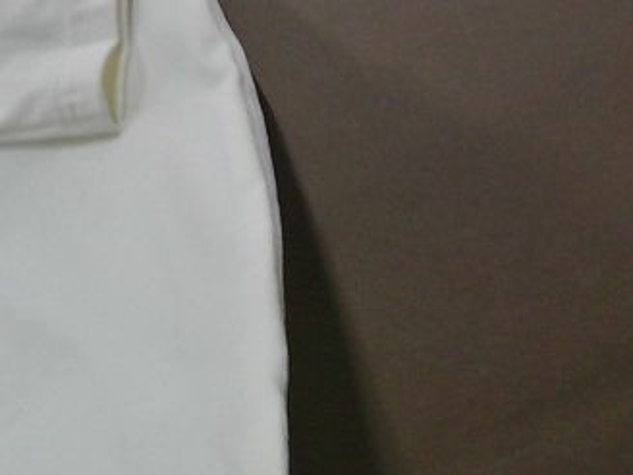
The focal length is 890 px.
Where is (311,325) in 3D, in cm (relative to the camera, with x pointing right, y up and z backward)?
(-0.2, -2.6, -27.5)

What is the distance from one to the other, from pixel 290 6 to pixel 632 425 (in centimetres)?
15.5

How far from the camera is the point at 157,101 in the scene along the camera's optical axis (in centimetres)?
27.7

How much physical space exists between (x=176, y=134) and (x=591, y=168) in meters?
0.12

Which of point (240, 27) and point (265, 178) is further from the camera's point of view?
point (240, 27)

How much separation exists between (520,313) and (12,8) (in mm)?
186

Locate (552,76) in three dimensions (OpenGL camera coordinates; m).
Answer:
(0.068, 0.047, -0.263)

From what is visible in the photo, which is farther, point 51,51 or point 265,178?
point 51,51

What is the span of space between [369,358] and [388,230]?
3.8 centimetres

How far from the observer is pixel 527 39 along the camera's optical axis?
26.4 cm

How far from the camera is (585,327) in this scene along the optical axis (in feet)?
0.86

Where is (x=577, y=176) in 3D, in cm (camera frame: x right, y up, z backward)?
(7.4, 1.8, -26.2)

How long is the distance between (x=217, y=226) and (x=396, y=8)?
8.6 centimetres

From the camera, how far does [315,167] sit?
276mm

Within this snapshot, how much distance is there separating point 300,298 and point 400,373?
37 millimetres

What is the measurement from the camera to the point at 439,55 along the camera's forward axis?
0.883ft

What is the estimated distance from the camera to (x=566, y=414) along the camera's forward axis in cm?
26.4

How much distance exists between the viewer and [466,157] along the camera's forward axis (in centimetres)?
26.8

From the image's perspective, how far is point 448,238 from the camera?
0.27m

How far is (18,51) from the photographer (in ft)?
0.92
